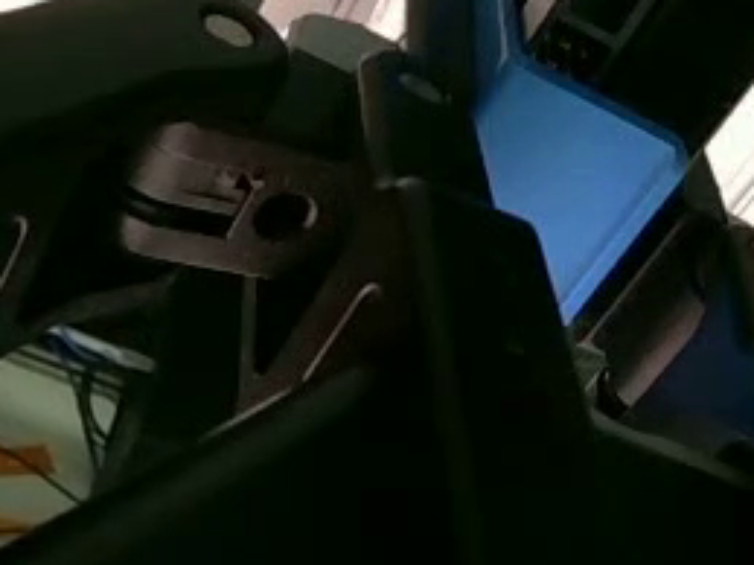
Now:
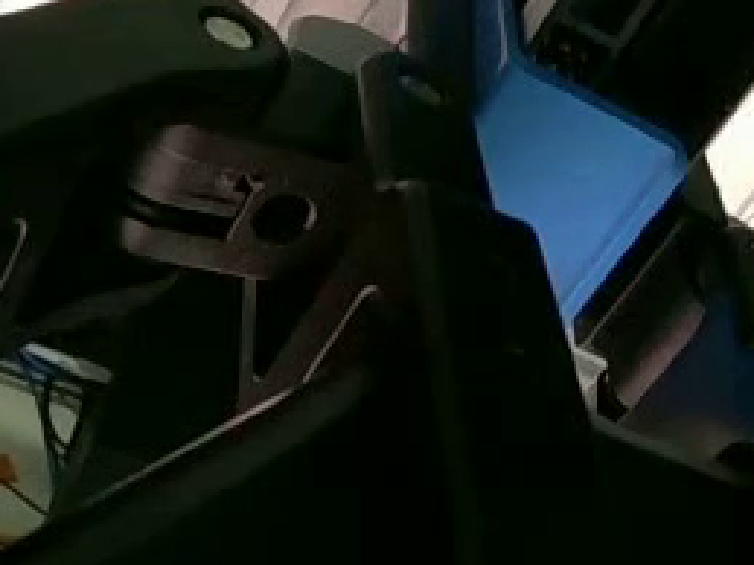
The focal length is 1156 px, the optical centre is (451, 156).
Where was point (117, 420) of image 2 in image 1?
[162, 409]
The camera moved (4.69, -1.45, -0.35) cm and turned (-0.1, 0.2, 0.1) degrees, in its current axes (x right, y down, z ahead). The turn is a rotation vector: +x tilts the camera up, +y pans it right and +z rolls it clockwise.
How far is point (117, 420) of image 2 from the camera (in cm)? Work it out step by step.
Same point in image 1: (162, 409)
Lens distortion: small
With the camera's turn undone = (162, 409) rotated by (0.1, -0.2, -0.1) degrees = (158, 408)
Disparity in x = 158 - 117 = 41 px
Pixels from centre = 158 - 451 = -293 px
Depth = (focal length · move right - pixels from centre · move ahead) / disparity = (1156 · 4.69 - (-293) · (-0.35)) / 41 = (5421.64 - 102.55) / 41 = 5319.09 / 41 = 129.7 cm
